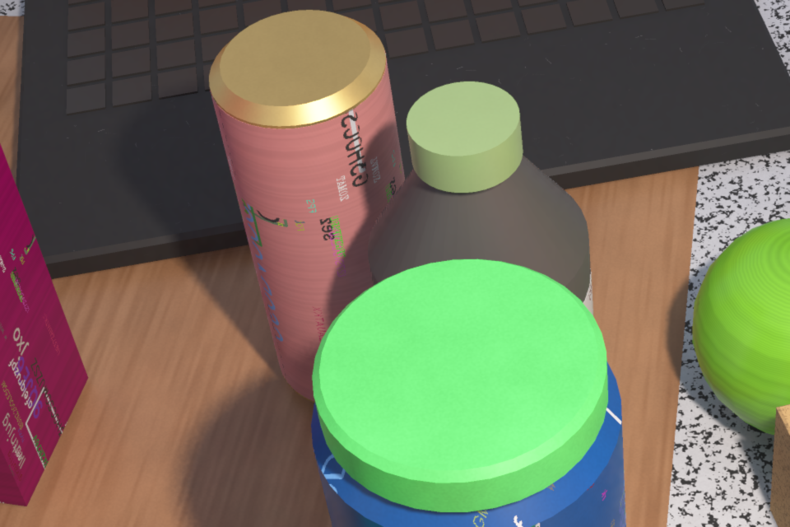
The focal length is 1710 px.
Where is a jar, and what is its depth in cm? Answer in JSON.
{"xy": [467, 404], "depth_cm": 39.4}
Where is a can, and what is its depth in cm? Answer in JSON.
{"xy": [308, 166], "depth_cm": 49.8}
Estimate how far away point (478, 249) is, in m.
0.456
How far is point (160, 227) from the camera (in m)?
0.638
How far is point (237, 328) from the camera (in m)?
0.614
